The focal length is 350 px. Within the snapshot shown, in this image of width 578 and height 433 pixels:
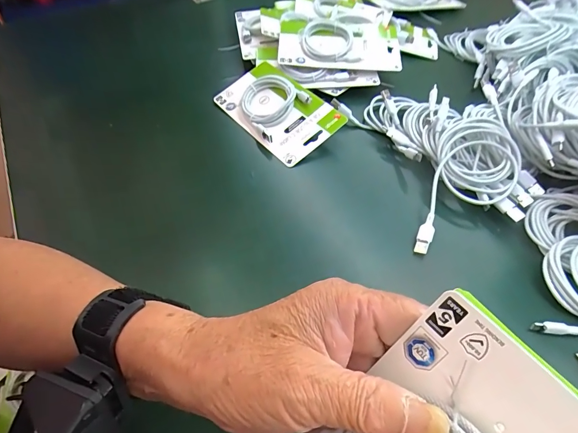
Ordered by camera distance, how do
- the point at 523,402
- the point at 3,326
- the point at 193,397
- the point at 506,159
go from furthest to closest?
the point at 506,159, the point at 3,326, the point at 193,397, the point at 523,402

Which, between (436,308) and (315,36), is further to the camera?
(315,36)

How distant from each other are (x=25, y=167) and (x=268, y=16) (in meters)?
0.407

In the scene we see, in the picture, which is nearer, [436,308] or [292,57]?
[436,308]

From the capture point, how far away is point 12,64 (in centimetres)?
71.8

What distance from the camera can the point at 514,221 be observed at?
35.6 cm

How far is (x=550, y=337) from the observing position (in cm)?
29.6

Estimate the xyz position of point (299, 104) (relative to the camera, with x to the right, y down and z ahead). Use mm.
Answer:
(14, -145, 458)

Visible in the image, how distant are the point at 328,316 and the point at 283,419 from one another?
1.88 inches

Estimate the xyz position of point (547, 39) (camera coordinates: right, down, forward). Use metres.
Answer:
(0.298, -0.205, 0.408)

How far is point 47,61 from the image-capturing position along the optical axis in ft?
2.372

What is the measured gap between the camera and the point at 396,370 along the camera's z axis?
0.172 meters

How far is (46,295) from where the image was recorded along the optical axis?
228mm

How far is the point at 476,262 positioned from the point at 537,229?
6.5 centimetres

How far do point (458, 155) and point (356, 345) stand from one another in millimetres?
284

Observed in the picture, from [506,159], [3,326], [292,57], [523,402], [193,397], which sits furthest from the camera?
[292,57]

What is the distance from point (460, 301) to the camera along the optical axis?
15.3 cm

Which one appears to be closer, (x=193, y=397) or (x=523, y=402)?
(x=523, y=402)

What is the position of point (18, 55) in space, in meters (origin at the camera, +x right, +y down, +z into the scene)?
(-0.559, -0.332, 0.731)

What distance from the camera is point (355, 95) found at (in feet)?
1.601

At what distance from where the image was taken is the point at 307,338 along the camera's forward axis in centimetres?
16.4

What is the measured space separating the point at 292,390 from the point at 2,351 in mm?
225
